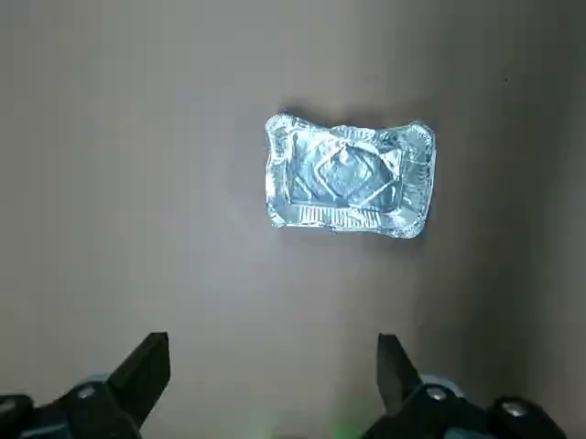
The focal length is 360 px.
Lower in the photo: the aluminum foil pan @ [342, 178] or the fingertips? the fingertips
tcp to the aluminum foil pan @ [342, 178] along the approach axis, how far 382 mm
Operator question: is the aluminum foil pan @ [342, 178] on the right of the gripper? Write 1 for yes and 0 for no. 1
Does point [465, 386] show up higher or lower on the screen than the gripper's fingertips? lower
